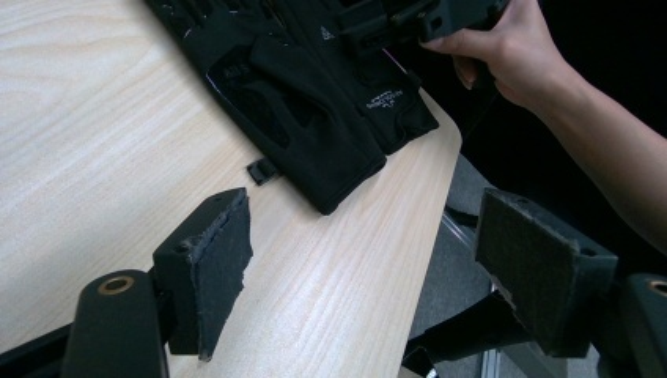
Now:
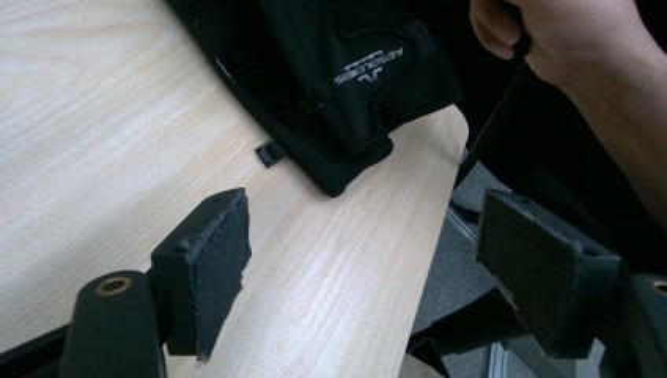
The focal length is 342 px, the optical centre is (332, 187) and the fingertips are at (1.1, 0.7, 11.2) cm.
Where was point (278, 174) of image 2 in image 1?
[270, 192]
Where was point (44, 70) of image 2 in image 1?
[26, 89]
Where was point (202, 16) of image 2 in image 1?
[192, 30]
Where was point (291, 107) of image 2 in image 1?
[283, 123]
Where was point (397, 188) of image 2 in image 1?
[390, 201]
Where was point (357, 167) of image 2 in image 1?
[352, 182]
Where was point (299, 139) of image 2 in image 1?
[291, 155]
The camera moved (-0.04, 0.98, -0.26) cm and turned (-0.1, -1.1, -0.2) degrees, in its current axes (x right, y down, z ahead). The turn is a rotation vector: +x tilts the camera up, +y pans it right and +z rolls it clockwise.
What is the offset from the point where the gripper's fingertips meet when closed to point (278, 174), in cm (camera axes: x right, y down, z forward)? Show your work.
Same point in image 1: (270, 192)
Lens distortion: small
Without the rotation = (270, 192) rotated by (0.1, 1.1, 0.2) degrees = (277, 191)
Shift in y = 191 - 174 = 17 px
Pixels from centre = 191 - 187 = 4 px
Depth = (focal length * move down - pixels from centre * move ahead) / shift = (342 * 0.98 - 4 * (-0.26)) / 17 = (335.16 - (-1.04)) / 17 = 336.2 / 17 = 19.8 cm
Right of the camera = (x - centre x) * depth / focal length = (278 - 332) * 19.8 / 342 = -3.1 cm
Down from the camera = (y - centre y) * depth / focal length = (174 - 187) * 19.8 / 342 = -0.8 cm
From the fingertips = (right, down, depth) - fingertips = (-3.1, -0.8, 19.8) - (1.1, 0.7, 11.2) = (-4.2, -1.5, 8.6) cm
Would the fingertips close on that exact spot? no
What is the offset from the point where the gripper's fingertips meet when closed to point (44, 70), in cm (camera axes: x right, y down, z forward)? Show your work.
Same point in image 1: (26, 89)
Lens distortion: small
Without the rotation = (26, 89) rotated by (0.1, 1.1, 0.2) degrees = (38, 89)
Shift in y = 89 - 70 = 19 px
Pixels from centre = 89 - 187 = -98 px
Depth = (focal length * move down - pixels from centre * move ahead) / shift = (342 * 0.98 - (-98) * (-0.26)) / 19 = (335.16 - 25.48) / 19 = 309.68 / 19 = 16.3 cm
Right of the camera: about -13.9 cm
Down from the camera: about -5.7 cm
From the fingertips = (right, down, depth) - fingertips = (-13.9, -5.7, 16.3) - (1.1, 0.7, 11.2) = (-15.0, -6.4, 5.1) cm
Would the fingertips close on that exact spot? no
